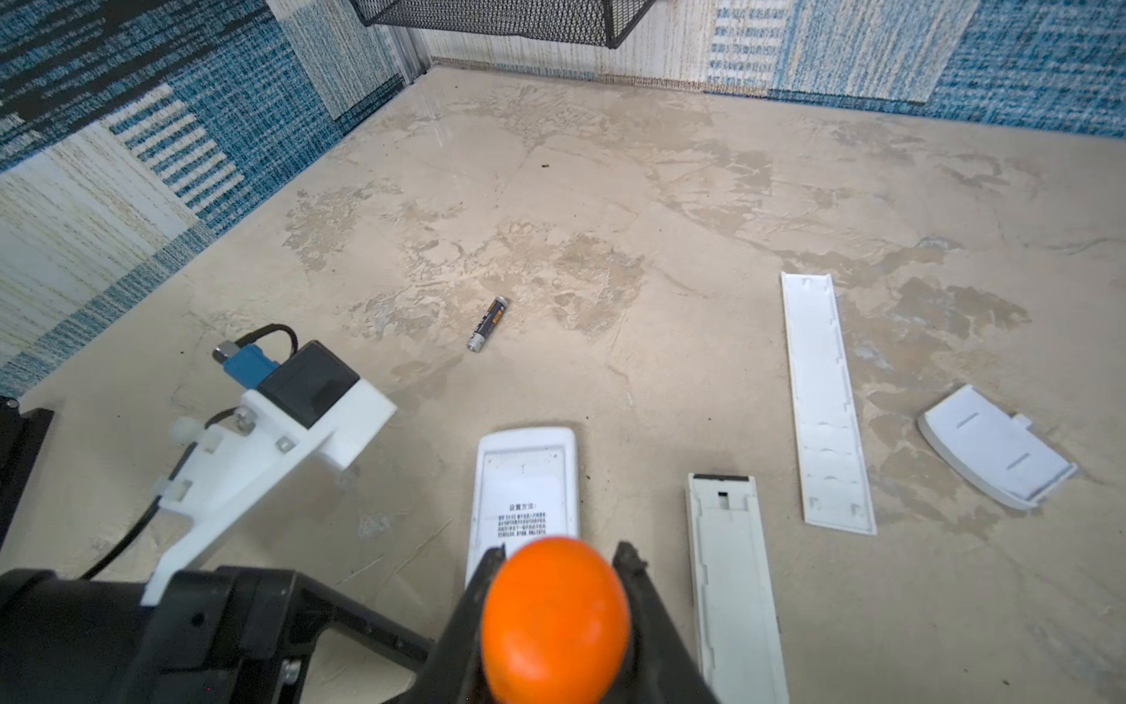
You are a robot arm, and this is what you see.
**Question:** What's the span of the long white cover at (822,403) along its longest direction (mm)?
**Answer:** My estimate is 149 mm.

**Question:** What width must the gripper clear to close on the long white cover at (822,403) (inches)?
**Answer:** Probably around 1.3 in.

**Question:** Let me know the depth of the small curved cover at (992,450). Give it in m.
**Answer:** Maybe 0.190 m.

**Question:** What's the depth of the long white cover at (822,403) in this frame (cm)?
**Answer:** Roughly 21.6 cm from the viewpoint.

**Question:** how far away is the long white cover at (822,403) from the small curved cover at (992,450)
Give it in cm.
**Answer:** Straight line: 7.2 cm.

